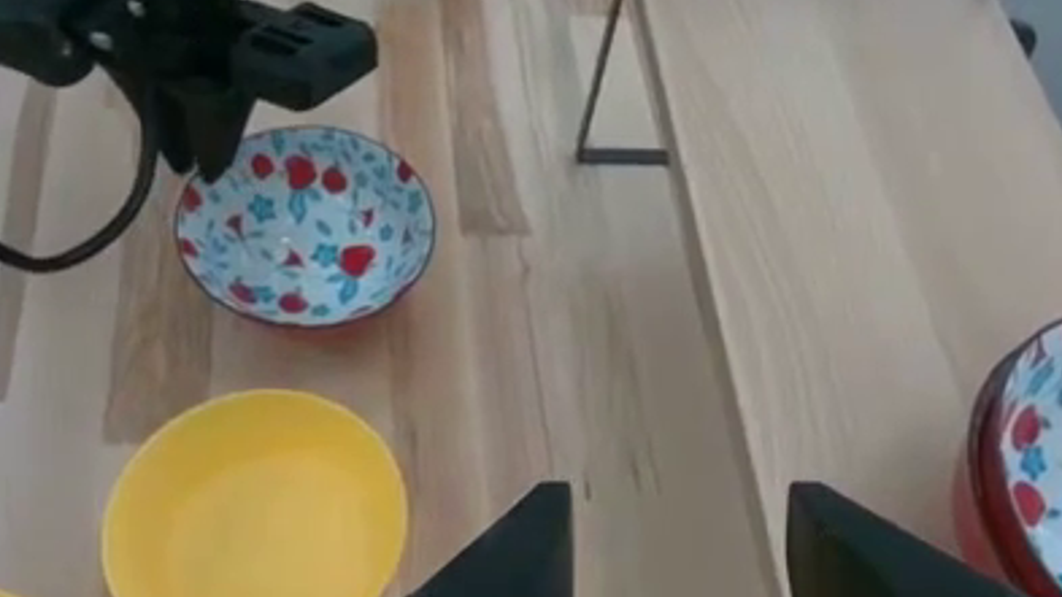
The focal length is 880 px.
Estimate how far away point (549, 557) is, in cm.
8.3
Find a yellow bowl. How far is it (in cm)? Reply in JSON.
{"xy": [252, 528], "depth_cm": 39.8}
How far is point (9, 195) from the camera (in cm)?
45.8
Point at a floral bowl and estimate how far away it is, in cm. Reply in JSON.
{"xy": [306, 222], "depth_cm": 46.7}
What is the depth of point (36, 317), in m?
0.43
